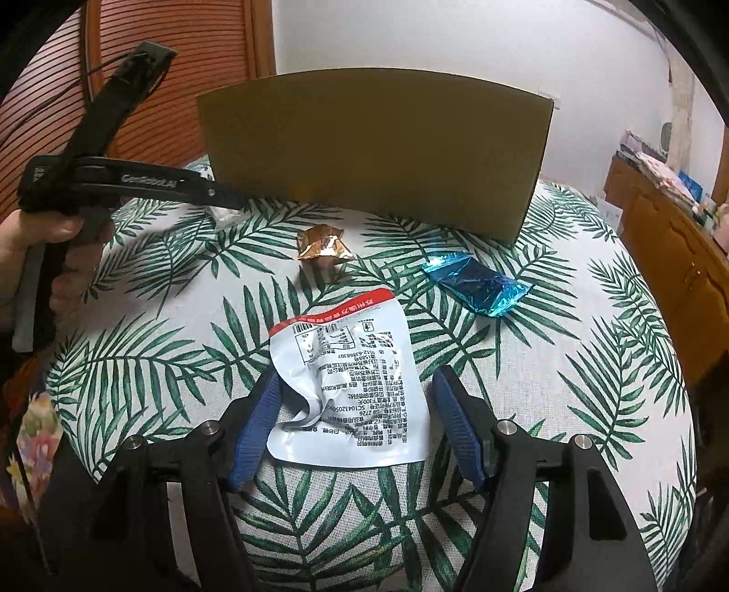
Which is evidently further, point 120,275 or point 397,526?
point 120,275

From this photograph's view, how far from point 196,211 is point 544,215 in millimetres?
379

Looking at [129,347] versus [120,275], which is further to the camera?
[120,275]

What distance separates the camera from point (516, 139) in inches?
5.57

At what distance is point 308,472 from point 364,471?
2.2cm

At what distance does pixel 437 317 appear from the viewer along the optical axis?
0.153 m

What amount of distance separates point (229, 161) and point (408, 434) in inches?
11.02

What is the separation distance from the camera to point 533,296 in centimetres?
16.3

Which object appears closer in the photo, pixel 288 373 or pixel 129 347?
pixel 288 373

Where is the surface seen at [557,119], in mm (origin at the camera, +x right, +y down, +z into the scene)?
(1355, -1241, 1218)

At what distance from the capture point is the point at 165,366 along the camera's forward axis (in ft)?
0.420

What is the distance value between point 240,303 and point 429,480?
141 millimetres

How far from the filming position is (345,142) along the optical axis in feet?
0.623

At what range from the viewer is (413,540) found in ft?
0.248

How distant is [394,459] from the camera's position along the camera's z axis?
99 millimetres

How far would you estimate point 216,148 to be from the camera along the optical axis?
229 millimetres

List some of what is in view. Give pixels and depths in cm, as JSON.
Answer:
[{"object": "printed pouch", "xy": [350, 387], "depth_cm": 10.6}]

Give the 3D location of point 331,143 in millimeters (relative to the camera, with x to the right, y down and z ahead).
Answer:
(-20, -124, 193)
